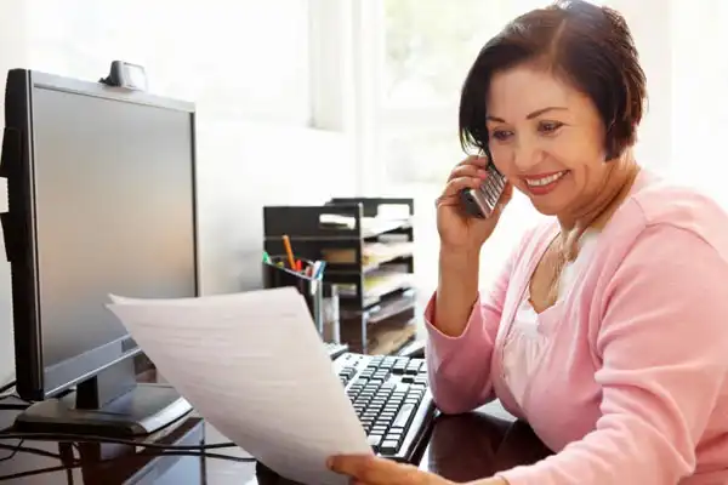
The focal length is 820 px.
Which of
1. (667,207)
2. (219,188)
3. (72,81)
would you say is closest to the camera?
(667,207)

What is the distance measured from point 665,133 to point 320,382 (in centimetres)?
174

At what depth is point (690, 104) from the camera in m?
2.05

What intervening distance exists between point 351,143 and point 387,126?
12 cm

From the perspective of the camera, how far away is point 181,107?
3.95ft

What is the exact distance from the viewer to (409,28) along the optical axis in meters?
2.40

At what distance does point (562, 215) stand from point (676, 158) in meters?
1.30

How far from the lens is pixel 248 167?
5.99 feet

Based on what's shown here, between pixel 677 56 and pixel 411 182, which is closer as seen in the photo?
pixel 677 56

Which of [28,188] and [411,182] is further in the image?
[411,182]

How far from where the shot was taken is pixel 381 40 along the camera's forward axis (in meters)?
2.45

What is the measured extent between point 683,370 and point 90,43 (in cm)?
106

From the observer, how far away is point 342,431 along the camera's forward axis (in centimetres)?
61

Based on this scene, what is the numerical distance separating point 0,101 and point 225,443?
0.55m

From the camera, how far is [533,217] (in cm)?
222

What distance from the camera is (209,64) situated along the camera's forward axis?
173 cm

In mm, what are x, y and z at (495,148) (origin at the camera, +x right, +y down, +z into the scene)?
(144, -103, 896)

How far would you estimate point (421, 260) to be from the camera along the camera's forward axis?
2.35 metres

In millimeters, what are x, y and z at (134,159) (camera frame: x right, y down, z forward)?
(-298, -108, 1062)

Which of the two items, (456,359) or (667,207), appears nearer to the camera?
(667,207)

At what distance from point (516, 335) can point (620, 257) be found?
0.22 m

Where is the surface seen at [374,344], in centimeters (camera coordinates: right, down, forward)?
(2, 20, 159)

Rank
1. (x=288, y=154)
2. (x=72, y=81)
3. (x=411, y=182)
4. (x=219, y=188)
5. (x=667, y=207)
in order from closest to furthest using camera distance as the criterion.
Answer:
1. (x=667, y=207)
2. (x=72, y=81)
3. (x=219, y=188)
4. (x=288, y=154)
5. (x=411, y=182)
